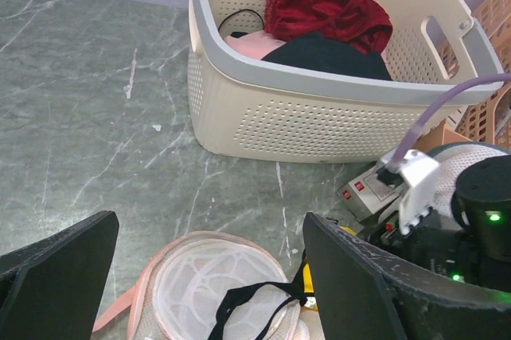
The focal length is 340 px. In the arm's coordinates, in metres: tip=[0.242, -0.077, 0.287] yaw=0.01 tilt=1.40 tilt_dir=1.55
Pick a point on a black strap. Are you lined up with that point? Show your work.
Black strap: pixel (245, 315)
Where the gripper would land if it went straight down: (165, 307)
Offset right in the image ~ 0.082 m
Offset up in the image ~ -0.007 m
Image right, in the arm's axes = (cos(yaw), sin(yaw)) = (cos(0.01), sin(0.01)) = (1.000, 0.010)
Image up, in the arm's axes = (-sin(yaw), cos(yaw)) = (-0.010, 1.000)
Move = offset right * image right + offset up * image up = 0.082 * (1.000, 0.010) + (-0.007) * (-0.010, 1.000) = (0.082, -0.006) m
Goal = tip + move = (0.242, -0.077) + (0.082, -0.006) = (0.324, -0.083) m
Distance to move = sqrt(0.082**2 + (-0.006)**2) = 0.082 m
Lined up (within 0.02 m)? 0.082 >= 0.02, so no
